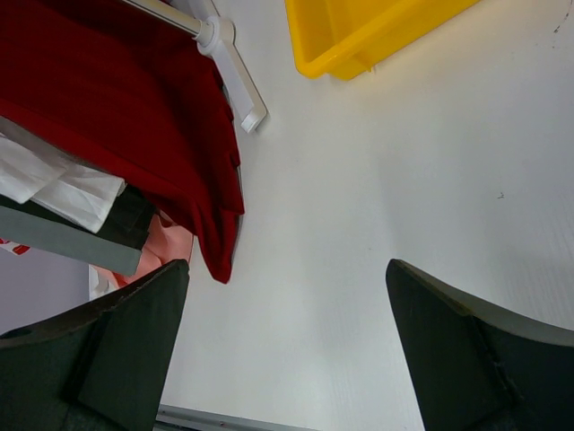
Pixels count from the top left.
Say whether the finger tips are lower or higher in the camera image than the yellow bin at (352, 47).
lower
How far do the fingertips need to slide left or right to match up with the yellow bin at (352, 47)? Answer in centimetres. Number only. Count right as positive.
+5.4
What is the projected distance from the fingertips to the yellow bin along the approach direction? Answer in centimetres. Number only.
21.4
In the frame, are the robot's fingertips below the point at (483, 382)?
no
